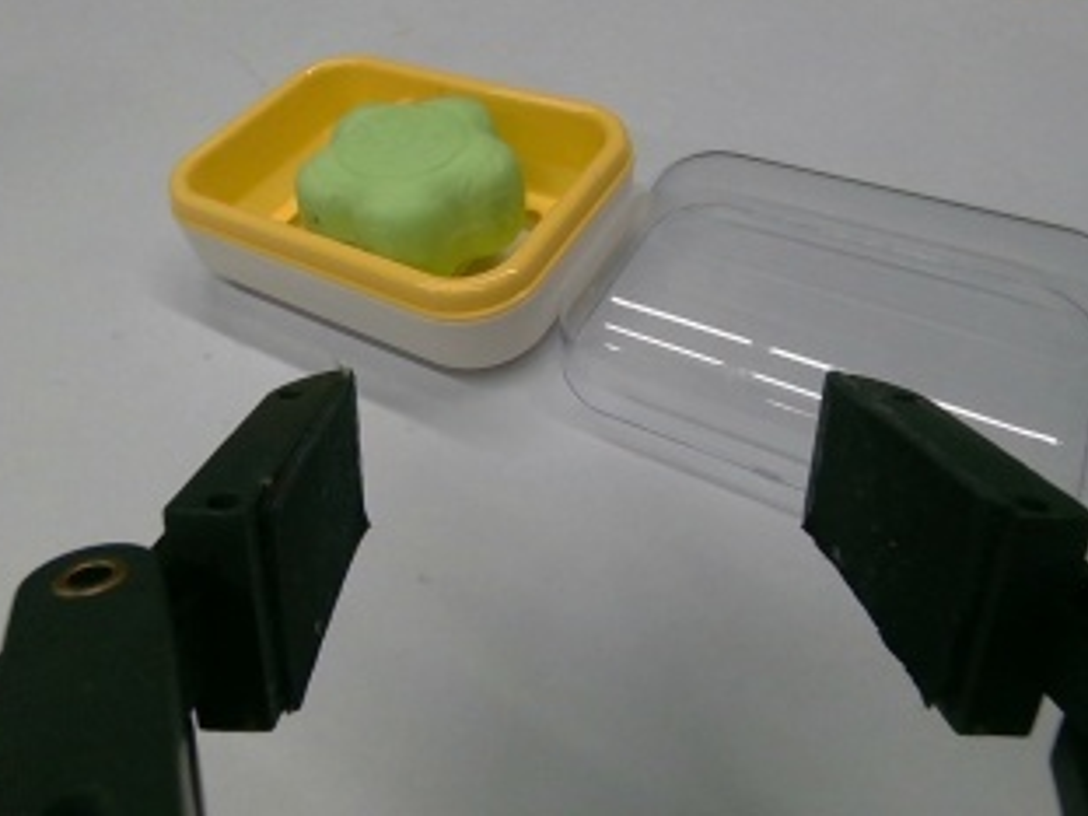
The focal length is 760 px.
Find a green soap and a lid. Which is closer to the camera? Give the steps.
Green soap: pixel (411, 190), depth ≈ 20.1 cm
Lid: pixel (795, 274), depth ≈ 22.8 cm
Depths: 20.1 < 22.8
Closer: green soap
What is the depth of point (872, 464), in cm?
8.7
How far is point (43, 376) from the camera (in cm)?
23.8
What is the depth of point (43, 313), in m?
0.257
